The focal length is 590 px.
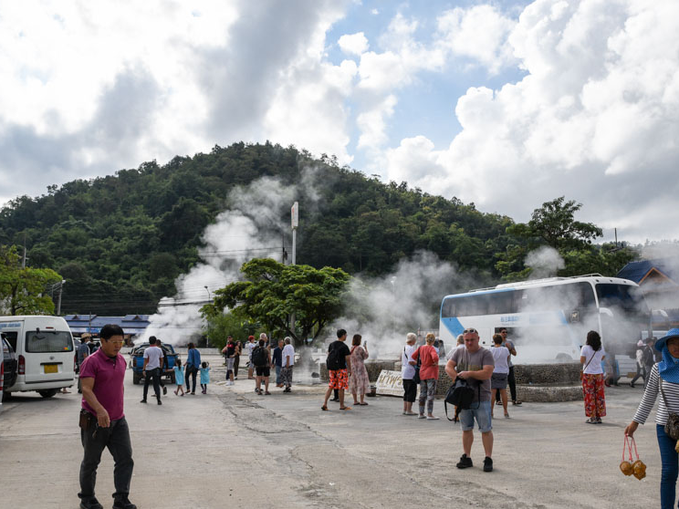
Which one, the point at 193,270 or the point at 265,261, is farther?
the point at 193,270

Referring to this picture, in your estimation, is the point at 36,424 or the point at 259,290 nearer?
the point at 36,424

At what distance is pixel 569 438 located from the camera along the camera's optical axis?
879 centimetres

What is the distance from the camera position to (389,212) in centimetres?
6652

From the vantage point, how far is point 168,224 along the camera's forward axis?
246ft

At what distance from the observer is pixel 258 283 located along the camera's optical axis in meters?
32.1

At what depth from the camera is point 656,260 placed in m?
36.6

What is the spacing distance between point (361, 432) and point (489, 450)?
11.4 feet

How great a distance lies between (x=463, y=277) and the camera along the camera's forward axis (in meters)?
46.2

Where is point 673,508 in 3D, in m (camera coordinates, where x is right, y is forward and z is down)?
(2.61, 4.58, 1.98)

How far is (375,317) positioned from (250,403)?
17.7 m

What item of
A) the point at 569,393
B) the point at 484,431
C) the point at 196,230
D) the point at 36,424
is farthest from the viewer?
the point at 196,230

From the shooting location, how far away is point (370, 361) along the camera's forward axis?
20.6 m

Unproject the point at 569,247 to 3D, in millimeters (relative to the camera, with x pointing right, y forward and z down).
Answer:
(14916, 38259, -439)

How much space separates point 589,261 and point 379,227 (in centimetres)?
2672

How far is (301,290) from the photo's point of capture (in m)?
30.2

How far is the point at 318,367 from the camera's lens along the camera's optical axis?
25704 millimetres

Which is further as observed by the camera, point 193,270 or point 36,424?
point 193,270

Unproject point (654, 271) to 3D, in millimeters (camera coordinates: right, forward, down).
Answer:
(18860, 35126, 1015)

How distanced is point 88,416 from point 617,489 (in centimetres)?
492

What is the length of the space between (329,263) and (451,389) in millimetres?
56687

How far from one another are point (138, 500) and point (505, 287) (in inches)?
792

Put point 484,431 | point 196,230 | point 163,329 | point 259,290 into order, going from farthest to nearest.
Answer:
point 196,230
point 163,329
point 259,290
point 484,431
